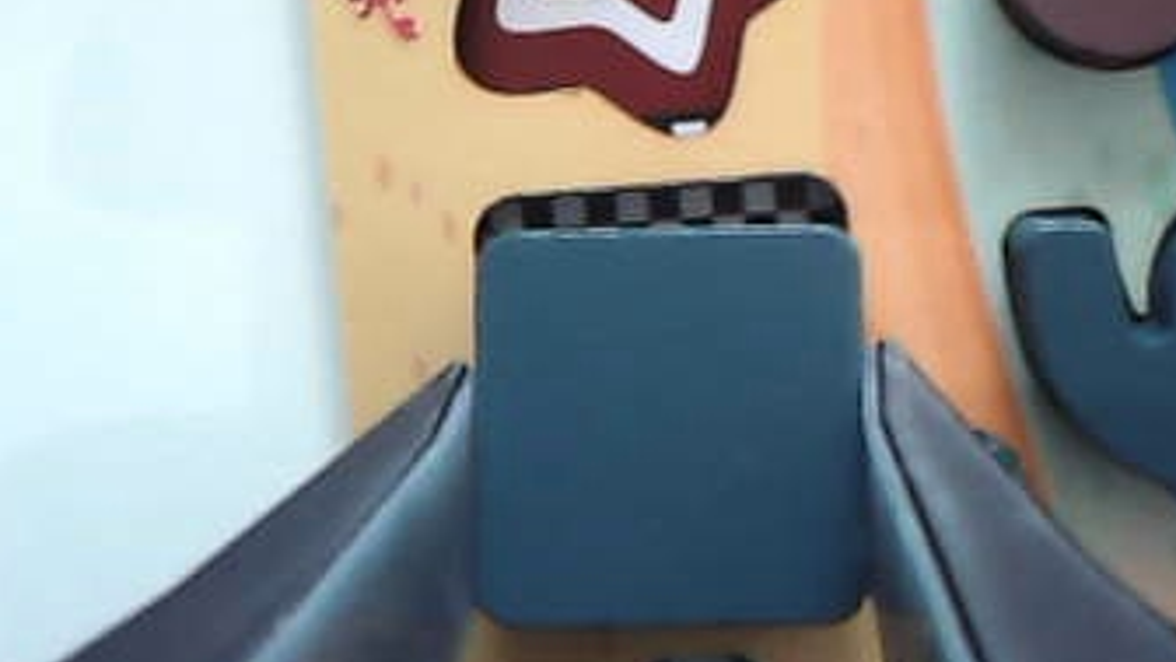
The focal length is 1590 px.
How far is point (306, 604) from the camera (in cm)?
8.1
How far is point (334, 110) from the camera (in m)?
0.143
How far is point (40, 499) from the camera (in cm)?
14.4
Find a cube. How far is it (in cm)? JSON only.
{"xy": [670, 422], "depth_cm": 11.6}
